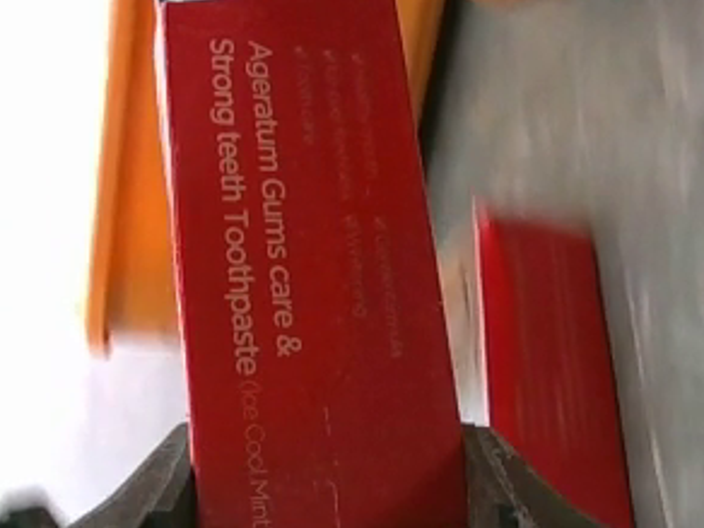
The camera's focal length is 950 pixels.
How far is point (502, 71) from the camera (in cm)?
40.9
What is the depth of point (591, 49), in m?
0.316
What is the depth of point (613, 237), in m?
0.280
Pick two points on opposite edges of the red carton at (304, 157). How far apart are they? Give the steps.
Real span ≈ 3.6 cm
Edges: (170, 170), (415, 147)
Span in pixels = √((415 − 170)² + (170 − 147)²) = 246 px
